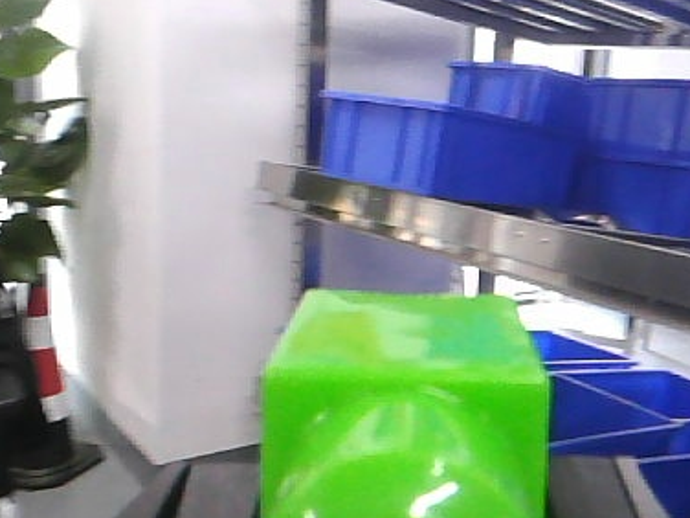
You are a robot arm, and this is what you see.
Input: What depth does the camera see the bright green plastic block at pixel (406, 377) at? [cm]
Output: 9 centimeters
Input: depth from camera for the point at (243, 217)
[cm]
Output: 236 centimeters
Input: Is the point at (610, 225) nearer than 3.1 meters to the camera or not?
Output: yes
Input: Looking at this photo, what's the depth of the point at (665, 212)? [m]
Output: 1.90 meters
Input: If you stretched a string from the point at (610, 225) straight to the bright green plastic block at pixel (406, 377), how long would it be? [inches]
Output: 73 inches
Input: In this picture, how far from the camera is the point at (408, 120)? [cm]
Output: 181 centimeters
